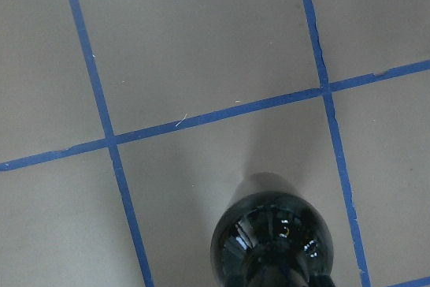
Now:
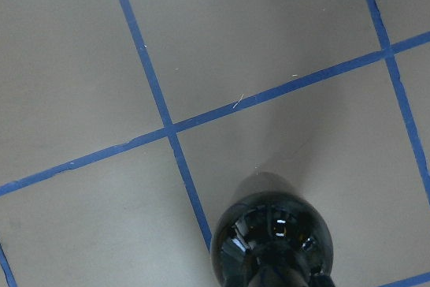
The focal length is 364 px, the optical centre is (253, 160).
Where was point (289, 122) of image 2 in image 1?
[229, 145]
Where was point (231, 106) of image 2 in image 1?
[174, 124]
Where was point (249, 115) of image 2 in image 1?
[190, 135]
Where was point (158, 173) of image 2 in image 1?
[95, 183]
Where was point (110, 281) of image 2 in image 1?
[36, 285]
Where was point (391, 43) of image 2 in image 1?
[330, 82]
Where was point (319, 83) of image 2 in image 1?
[260, 111]
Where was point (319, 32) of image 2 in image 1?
[264, 63]
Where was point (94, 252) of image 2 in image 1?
[21, 256]
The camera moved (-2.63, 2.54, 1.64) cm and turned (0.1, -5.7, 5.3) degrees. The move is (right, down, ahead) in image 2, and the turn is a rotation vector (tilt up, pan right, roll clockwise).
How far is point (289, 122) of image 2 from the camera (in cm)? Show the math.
In image 1: (229, 145)
Lens distortion: small
Without the rotation = (229, 145) rotated by (-0.1, 5.7, -5.3) degrees = (264, 146)
Shift in x = 264 - 289 = -25 px
Pixels from centre = 264 - 253 = 11 px
Depth = (focal length * move right - pixels from centre * move ahead) / shift = (364 * (-2.63) - 11 * 1.64) / (-25) = (-957.32 - 18.04) / (-25) = -975.36 / (-25) = 39.0 cm
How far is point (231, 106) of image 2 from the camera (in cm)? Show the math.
In image 1: (174, 124)
Lens distortion: small
Without the rotation = (174, 124) rotated by (-0.1, 5.7, -5.3) degrees = (208, 131)
Shift in y = 131 - 106 = 25 px
Pixels from centre = 131 - 160 = -29 px
Depth = (focal length * move down - pixels from centre * move ahead) / shift = (364 * 2.54 - (-29) * 1.64) / 25 = (924.56 - (-47.56)) / 25 = 972.12 / 25 = 38.9 cm
